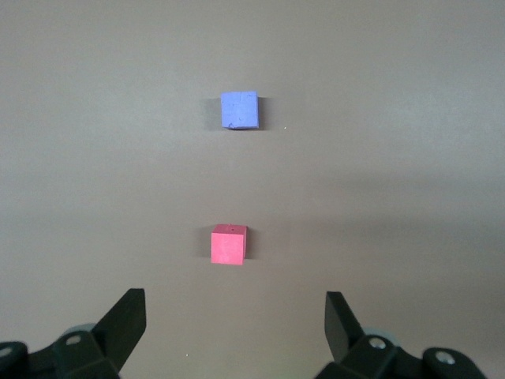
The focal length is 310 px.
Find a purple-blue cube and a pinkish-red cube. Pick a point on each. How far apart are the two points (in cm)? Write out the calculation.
Purple-blue cube: at (239, 106), depth: about 52.3 cm
Pinkish-red cube: at (229, 237), depth: about 56.3 cm
Difference across the image: about 23.1 cm
Depth difference = 56.3 - 52.3 = 4.0 cm
Distance = sqrt(difference across the image^2 + depth difference^2) = sqrt(23.1^2 + 4.0^2) = 23.4 cm
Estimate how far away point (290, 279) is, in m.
0.630
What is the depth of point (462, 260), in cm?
60.3
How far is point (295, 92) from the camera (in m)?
0.571
